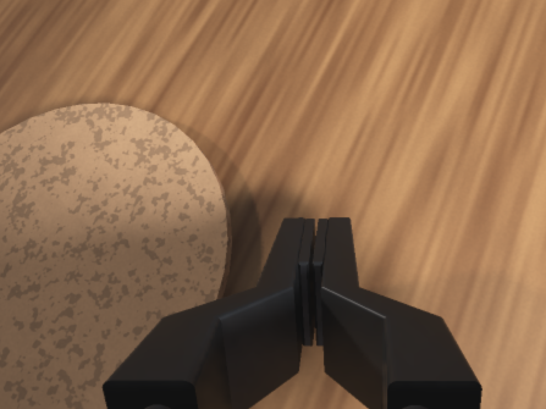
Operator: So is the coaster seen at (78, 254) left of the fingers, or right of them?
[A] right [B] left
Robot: [B] left
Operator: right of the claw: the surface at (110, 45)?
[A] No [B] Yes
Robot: [A] No
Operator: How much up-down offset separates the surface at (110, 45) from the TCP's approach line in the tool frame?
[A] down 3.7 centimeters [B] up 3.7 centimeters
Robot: [B] up 3.7 centimeters
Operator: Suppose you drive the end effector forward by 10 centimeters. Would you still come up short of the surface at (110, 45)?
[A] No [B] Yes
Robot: [A] No
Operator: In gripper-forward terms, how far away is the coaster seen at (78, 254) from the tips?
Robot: 0.9 centimeters
